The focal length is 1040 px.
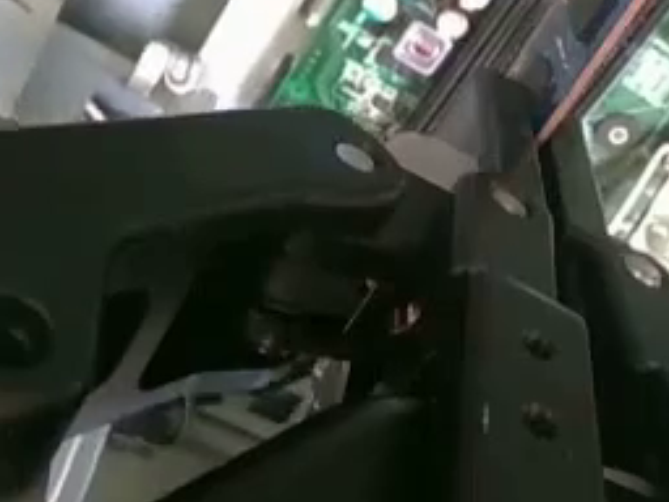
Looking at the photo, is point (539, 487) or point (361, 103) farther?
point (361, 103)

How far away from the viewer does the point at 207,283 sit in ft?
0.338

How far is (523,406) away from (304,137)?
42 millimetres

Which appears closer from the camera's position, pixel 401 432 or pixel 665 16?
pixel 401 432

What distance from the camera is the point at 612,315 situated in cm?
11.1

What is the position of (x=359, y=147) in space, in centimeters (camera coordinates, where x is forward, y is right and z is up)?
(11.7, 0.3, 1.2)

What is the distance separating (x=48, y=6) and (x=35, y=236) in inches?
5.50

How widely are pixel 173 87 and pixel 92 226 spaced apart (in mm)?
178

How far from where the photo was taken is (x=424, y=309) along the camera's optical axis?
10.5cm

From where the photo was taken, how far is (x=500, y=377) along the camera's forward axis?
0.084m

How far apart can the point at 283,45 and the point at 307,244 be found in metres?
0.165

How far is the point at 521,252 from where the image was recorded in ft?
0.368

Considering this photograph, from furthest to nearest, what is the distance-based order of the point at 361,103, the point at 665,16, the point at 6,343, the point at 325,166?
the point at 361,103 > the point at 665,16 > the point at 325,166 > the point at 6,343

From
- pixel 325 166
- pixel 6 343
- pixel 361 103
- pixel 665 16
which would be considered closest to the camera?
pixel 6 343

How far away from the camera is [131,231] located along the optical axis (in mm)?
86

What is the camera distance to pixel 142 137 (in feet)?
0.318

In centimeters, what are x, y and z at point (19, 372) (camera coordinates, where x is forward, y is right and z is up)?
(7.1, -2.0, -0.8)

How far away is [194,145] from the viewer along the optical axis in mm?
99

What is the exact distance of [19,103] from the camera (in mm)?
230

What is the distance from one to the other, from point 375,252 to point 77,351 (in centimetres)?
4.4

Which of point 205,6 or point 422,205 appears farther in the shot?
point 205,6

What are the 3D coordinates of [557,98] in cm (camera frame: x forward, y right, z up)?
(14.8, 3.3, 2.2)

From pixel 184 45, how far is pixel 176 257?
0.186 meters
